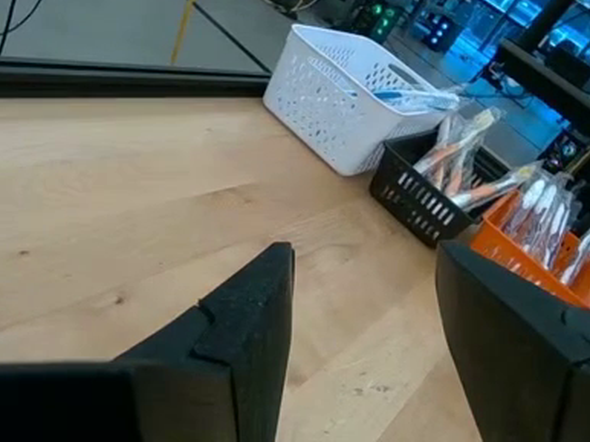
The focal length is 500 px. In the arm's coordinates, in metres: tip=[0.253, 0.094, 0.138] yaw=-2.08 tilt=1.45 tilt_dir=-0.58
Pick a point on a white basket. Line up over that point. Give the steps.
White basket: pixel (327, 106)
Where the gripper would land: below the picture
Error right in the picture ~ 0.048 m
Error up in the picture ~ 0.353 m
Picture right, in the arm's axes = (cos(yaw), sin(yaw)) = (cos(-2.08), sin(-2.08)) = (-0.487, -0.873)
Picture up, in the arm's axes = (-sin(yaw), cos(yaw)) = (0.873, -0.487)
Move = error right * picture right + error up * picture up = 0.048 * (-0.487, -0.873) + 0.353 * (0.873, -0.487) = (0.285, -0.214) m
New position = tip + move = (0.253, 0.094) + (0.285, -0.214) = (0.538, -0.120) m
Length of the move = sqrt(0.285**2 + (-0.214)**2) = 0.356 m
Already lined up (within 0.02 m)? 0.356 >= 0.02, so no
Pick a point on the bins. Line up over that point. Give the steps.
Bins: pixel (419, 198)
Where the gripper would land: below the picture
Error right in the picture ~ 0.153 m
Error up in the picture ~ 0.298 m
Picture right, in the arm's axes = (cos(yaw), sin(yaw)) = (cos(-2.08), sin(-2.08)) = (-0.487, -0.873)
Picture up, in the arm's axes = (-sin(yaw), cos(yaw)) = (0.873, -0.487)
Move = error right * picture right + error up * picture up = 0.153 * (-0.487, -0.873) + 0.298 * (0.873, -0.487) = (0.186, -0.279) m
New position = tip + move = (0.253, 0.094) + (0.186, -0.279) = (0.439, -0.185) m
Length of the move = sqrt(0.186**2 + (-0.279)**2) = 0.335 m
Already lined up (within 0.02 m)? 0.335 >= 0.02, so no
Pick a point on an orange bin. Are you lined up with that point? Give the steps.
Orange bin: pixel (518, 256)
Where the gripper would land: below the picture
Error right in the picture ~ 0.235 m
Error up in the picture ~ 0.250 m
Picture right, in the arm's axes = (cos(yaw), sin(yaw)) = (cos(-2.08), sin(-2.08)) = (-0.487, -0.873)
Picture up, in the arm's axes = (-sin(yaw), cos(yaw)) = (0.873, -0.487)
Move = error right * picture right + error up * picture up = 0.235 * (-0.487, -0.873) + 0.250 * (0.873, -0.487) = (0.104, -0.327) m
New position = tip + move = (0.253, 0.094) + (0.104, -0.327) = (0.357, -0.233) m
Length of the move = sqrt(0.104**2 + (-0.327)**2) = 0.343 m
Lined up (within 0.02 m)? 0.343 >= 0.02, so no
